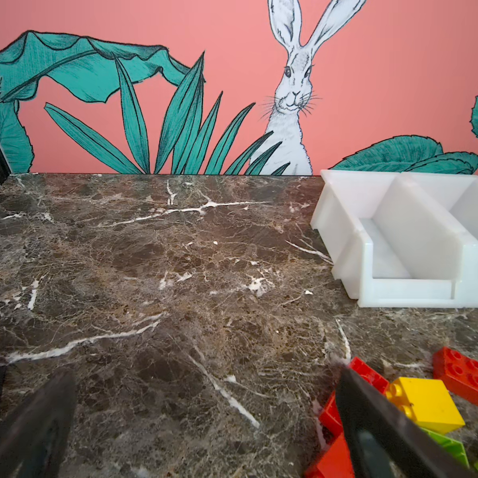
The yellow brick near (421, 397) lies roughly 242 millimeters from the fingertips.
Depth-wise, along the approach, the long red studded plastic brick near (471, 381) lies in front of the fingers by 102 millimeters.
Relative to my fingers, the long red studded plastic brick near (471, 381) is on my right.
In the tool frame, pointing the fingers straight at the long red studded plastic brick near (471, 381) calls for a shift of 252 millimeters right and 143 millimeters down.
